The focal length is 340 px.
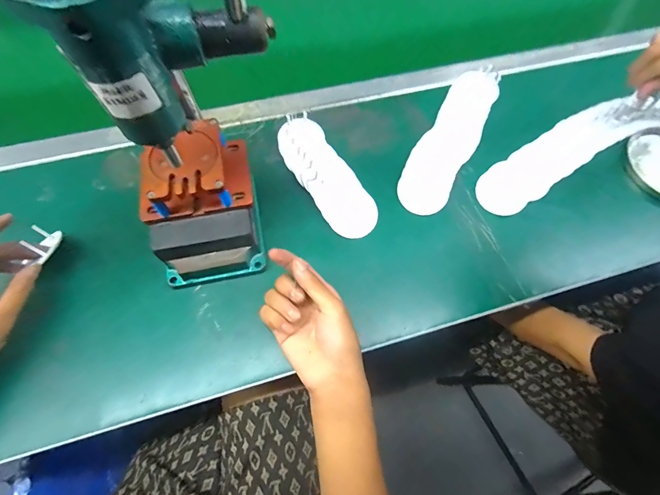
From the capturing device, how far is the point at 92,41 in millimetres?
175

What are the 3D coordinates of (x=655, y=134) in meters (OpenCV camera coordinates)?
(0.469, -0.163, 0.485)

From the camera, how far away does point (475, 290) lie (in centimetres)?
40.3

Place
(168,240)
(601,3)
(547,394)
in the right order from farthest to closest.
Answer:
(601,3) → (547,394) → (168,240)

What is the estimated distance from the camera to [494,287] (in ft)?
1.301

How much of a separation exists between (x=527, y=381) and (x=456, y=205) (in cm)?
35.7

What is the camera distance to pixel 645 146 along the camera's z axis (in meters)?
0.477

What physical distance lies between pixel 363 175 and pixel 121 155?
32.6cm

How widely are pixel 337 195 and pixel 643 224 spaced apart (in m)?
0.390

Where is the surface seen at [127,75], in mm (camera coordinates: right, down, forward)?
(-118, -100, 196)

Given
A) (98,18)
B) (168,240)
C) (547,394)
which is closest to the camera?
(98,18)

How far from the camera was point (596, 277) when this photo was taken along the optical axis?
0.392m

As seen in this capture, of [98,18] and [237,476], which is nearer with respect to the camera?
[98,18]

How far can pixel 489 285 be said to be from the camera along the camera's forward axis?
39.9 cm

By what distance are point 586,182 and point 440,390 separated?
0.934 meters

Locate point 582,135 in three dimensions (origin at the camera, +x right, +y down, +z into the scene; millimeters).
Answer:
(359, -160, 480)

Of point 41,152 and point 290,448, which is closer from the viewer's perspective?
point 290,448

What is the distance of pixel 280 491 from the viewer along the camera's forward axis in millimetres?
375

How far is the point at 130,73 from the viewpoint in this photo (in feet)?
0.643

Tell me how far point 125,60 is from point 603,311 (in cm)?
70.6

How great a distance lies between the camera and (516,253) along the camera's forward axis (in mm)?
407

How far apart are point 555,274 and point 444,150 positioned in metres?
0.206
